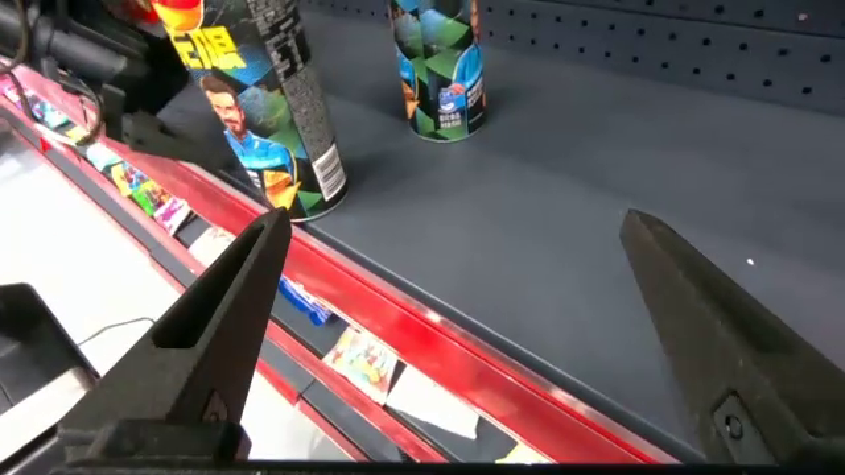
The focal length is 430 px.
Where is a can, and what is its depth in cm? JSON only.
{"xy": [239, 38], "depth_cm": 20.5}
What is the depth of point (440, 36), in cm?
28.0
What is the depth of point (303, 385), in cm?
109.4
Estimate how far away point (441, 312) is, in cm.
24.2
